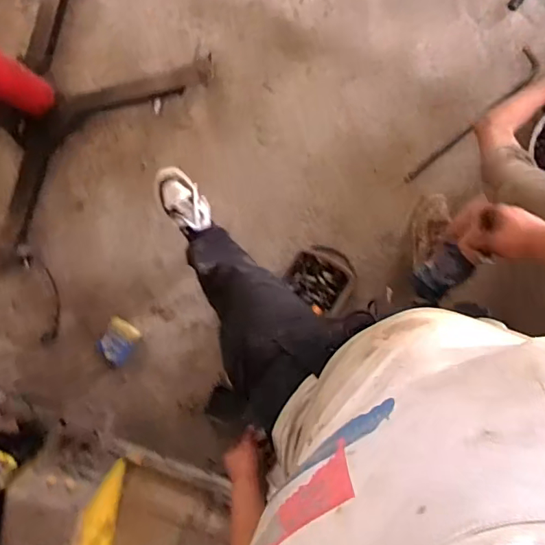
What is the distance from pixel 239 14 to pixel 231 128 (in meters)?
0.334

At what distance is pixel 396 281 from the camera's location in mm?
1435

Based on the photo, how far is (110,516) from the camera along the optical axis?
49.89 inches

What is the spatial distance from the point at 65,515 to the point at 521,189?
1.159 metres

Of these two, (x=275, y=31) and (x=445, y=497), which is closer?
(x=445, y=497)

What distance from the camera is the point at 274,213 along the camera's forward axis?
1450 mm

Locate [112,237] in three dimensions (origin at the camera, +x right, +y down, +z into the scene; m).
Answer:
(-0.471, -0.104, 1.462)

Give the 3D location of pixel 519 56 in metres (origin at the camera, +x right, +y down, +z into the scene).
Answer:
(0.720, -0.630, 1.446)

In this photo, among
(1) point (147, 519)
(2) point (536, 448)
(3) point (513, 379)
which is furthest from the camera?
(1) point (147, 519)

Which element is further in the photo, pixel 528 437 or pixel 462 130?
pixel 462 130

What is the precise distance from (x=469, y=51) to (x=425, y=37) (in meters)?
0.134

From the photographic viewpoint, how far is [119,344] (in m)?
1.395

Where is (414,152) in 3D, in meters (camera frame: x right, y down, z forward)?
(0.410, -0.349, 1.435)

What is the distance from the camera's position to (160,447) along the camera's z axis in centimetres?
144.5

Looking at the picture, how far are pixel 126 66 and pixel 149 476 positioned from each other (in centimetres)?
113.4

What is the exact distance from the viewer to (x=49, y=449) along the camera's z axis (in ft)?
4.105

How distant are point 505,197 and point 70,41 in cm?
122.7

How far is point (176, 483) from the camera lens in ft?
4.400

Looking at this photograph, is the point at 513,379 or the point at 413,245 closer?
the point at 513,379

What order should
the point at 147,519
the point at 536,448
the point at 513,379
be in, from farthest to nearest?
1. the point at 147,519
2. the point at 513,379
3. the point at 536,448

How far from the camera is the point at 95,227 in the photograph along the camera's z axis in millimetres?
1449

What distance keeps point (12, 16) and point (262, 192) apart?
34.19 inches

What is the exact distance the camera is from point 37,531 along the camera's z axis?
1.082 metres
